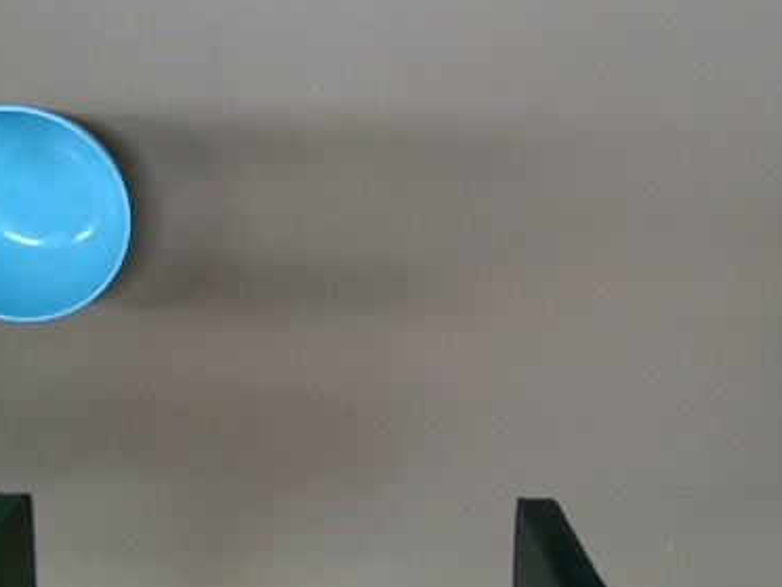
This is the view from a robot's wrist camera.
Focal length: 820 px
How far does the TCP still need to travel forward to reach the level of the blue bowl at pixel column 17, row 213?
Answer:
378 millimetres.
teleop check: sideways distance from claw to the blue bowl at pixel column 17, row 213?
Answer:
Left 197 millimetres.
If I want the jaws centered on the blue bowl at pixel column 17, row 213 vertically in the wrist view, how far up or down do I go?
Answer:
Up 25 millimetres.
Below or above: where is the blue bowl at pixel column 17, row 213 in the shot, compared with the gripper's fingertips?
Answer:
Above.
